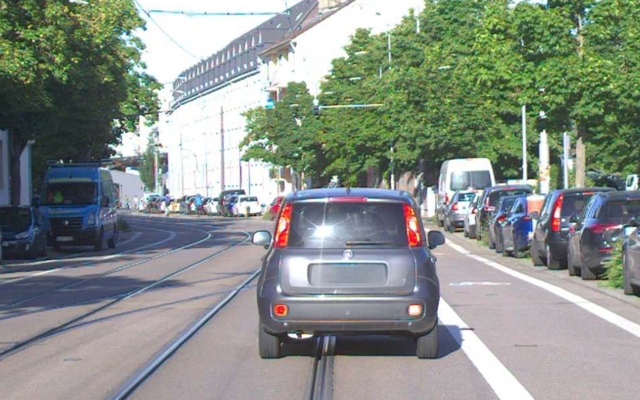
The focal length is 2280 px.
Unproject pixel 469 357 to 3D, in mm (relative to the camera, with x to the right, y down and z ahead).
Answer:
(1361, 1430, 20827)

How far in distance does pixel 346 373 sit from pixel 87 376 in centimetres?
215

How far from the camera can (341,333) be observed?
19395mm

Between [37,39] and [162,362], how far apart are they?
3381 cm

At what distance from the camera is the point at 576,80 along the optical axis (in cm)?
4712

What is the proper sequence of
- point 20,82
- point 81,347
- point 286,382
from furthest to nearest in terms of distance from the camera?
point 20,82, point 81,347, point 286,382

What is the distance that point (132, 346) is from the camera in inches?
888

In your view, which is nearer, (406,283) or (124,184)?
(406,283)

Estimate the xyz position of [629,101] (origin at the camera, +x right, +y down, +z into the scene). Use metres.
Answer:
(6.61, -2.10, 48.64)

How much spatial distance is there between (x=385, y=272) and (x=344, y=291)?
1.26ft

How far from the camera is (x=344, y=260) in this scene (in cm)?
1932

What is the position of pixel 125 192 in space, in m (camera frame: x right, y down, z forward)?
(-5.93, -0.23, 69.76)

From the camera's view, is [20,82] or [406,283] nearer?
[406,283]

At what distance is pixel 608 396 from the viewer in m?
17.0

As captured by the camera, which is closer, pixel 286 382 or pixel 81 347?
pixel 286 382

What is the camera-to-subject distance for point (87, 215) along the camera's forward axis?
6829 centimetres

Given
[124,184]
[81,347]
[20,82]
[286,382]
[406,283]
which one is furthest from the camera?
[124,184]

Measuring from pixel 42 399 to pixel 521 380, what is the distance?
4.02 meters

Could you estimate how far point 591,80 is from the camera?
4709 cm

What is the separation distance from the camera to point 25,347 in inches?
900

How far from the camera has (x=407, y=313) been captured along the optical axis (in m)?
19.2

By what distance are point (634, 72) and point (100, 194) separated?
27.2 metres

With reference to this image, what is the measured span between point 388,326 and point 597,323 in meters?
7.29
